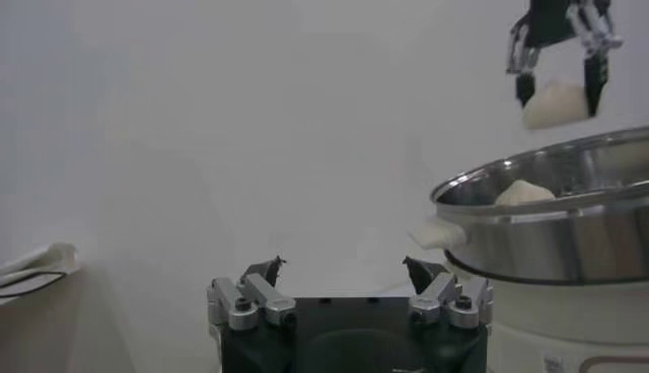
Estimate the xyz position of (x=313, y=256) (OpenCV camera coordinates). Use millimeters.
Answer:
(-24, 138, 669)

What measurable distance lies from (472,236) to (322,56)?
0.45m

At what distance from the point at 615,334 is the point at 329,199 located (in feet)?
1.52

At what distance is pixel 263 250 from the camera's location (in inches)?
25.73

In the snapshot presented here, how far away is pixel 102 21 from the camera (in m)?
0.57

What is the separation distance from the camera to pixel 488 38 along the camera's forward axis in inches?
26.06

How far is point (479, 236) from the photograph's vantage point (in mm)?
319

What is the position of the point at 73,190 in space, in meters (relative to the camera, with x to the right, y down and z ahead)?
(-0.456, 0.004, 0.596)

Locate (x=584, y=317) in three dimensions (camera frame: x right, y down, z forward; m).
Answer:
(0.212, 0.106, 0.271)

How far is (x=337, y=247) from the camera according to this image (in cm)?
67.3

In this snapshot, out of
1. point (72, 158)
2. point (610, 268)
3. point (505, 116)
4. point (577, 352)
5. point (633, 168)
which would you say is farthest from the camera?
point (505, 116)

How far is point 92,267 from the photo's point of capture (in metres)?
0.62

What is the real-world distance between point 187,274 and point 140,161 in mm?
228

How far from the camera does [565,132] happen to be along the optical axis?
69.4cm

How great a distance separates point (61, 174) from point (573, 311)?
2.492 ft

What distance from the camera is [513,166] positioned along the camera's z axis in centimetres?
47.8

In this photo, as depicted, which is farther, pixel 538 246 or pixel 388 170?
pixel 388 170

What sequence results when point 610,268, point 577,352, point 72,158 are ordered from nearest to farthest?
point 610,268, point 577,352, point 72,158

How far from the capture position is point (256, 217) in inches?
25.35

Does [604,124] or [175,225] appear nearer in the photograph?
[175,225]

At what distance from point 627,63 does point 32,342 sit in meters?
1.30

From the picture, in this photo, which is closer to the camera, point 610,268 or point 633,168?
point 610,268

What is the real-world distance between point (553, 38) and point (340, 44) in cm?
36.6
